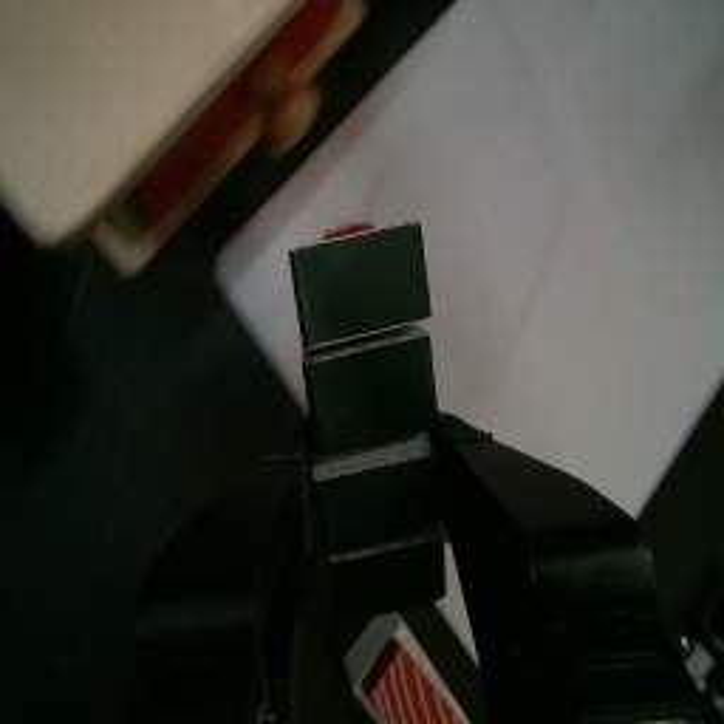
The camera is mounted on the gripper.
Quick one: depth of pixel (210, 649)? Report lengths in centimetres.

The distance between the lens and pixel (210, 649) is 6.9 centimetres.

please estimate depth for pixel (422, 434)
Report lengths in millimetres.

The z-distance from the camera to pixel (422, 434) is 123 millimetres.

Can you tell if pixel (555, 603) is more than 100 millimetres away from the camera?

no

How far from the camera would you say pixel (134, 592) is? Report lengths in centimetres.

Pixel (134, 592) is at a depth of 19.4 centimetres.

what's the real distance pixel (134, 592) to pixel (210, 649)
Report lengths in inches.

The straight-line distance between pixel (134, 592) and pixel (210, 649) is 6.0 inches.

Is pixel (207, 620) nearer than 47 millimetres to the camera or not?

no

